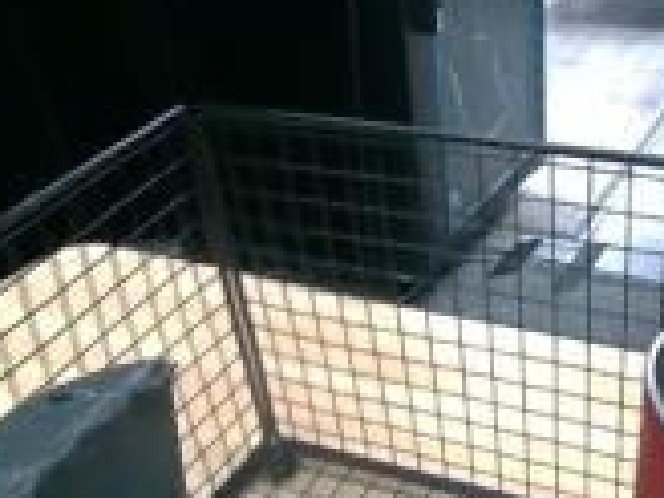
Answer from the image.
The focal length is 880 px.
The 3D distance between point (180,38) and point (589,58) comes to 1.77 meters.
Measured from the camera, point (188,34) is 1.52 meters away.
The z-distance from the camera to point (14,6) is 1.35 meters.
The distance from the camera to point (273,495) is 0.39 meters.
Point (180,38) has a depth from the camera of 1.51 meters.
The additional distance from the camera to point (589,58), beyond point (443,479), is 2.51 meters.
Point (236,54) lies at roughly 1.50 meters from the camera.
